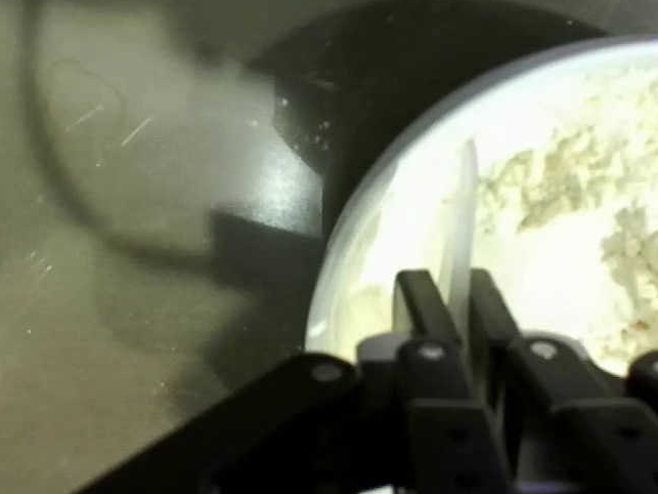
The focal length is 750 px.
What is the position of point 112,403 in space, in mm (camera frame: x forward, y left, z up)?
(279, 81, -58)

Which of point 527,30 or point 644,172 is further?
point 527,30

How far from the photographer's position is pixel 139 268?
0.258 m

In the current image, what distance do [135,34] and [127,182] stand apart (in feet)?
0.157

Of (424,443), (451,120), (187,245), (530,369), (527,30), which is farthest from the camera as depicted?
(187,245)

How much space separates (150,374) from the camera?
0.274m

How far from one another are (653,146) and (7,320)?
0.711 ft

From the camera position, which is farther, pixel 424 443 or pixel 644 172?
pixel 644 172

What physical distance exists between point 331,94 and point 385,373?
0.417ft

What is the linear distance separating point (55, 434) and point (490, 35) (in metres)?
0.212

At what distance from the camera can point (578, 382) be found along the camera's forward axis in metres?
0.118

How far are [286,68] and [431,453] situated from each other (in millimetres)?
163

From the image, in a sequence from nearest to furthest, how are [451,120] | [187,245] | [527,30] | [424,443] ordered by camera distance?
[424,443] → [451,120] → [527,30] → [187,245]

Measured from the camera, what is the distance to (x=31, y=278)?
0.260 meters

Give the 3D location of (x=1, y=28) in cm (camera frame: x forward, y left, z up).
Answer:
(22.9, 10.1, 6.7)

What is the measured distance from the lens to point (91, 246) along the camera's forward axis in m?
0.256

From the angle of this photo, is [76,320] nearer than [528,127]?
No

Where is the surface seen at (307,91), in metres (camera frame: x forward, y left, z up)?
(0.235, 0.007, 0.049)

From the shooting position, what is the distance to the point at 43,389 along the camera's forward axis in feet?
0.909

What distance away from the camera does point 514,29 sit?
227 mm

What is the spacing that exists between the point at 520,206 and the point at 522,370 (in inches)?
3.02

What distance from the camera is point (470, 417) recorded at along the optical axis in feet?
0.332

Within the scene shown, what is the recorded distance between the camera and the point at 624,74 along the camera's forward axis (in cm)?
18.1
